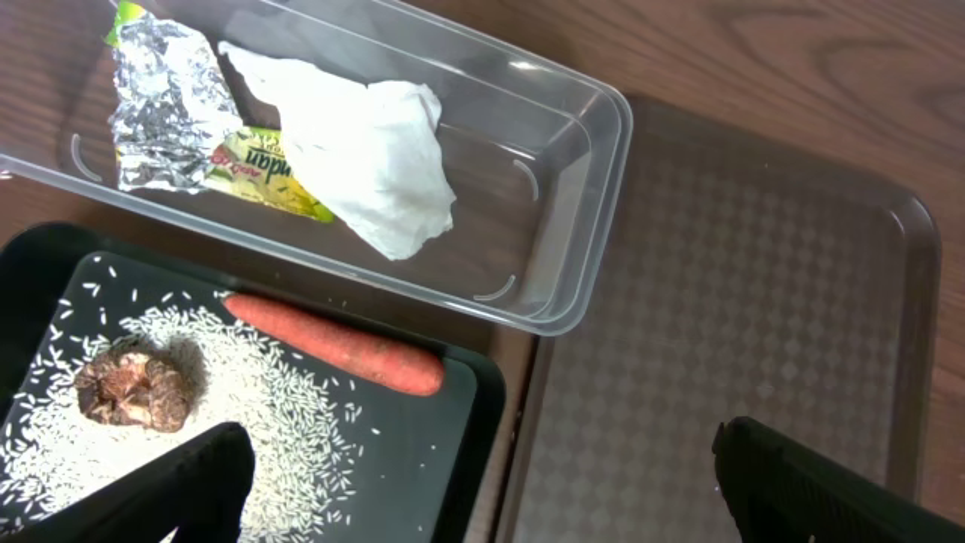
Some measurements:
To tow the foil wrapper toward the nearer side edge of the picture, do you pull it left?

yes

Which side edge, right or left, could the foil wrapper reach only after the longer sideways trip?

right

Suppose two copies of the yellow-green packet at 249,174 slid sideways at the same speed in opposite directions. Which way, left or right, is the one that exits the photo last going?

right

